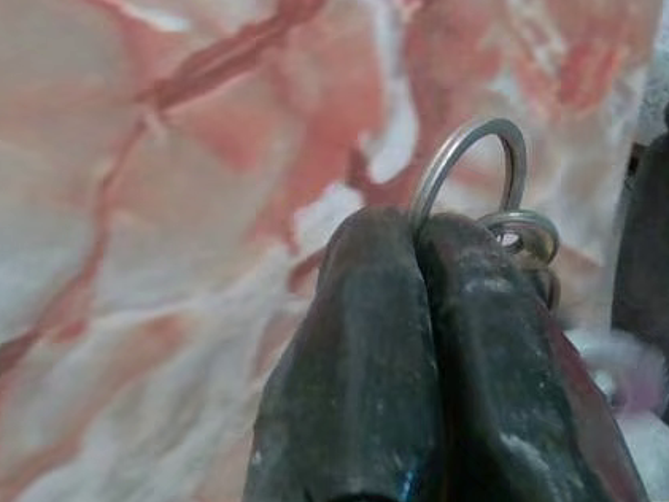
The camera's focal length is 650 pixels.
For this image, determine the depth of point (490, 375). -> 6.0 cm
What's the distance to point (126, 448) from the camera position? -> 23.0 cm
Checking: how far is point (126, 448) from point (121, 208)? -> 9.4 cm
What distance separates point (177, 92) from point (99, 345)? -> 8.3 cm
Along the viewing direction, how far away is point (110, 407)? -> 21.7 cm
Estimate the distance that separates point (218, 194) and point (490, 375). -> 15.4 cm
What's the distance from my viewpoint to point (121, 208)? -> 18.4 cm
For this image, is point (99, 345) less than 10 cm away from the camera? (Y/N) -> N
